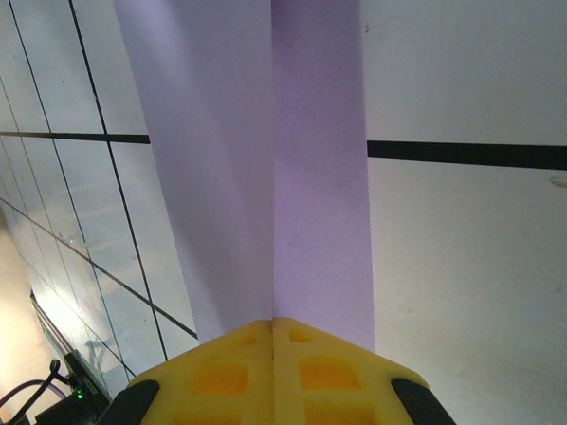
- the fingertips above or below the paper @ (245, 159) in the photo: below
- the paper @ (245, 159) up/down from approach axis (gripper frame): up: 0.034 m
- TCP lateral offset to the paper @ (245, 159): left: 0.008 m
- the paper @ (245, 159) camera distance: 0.111 m
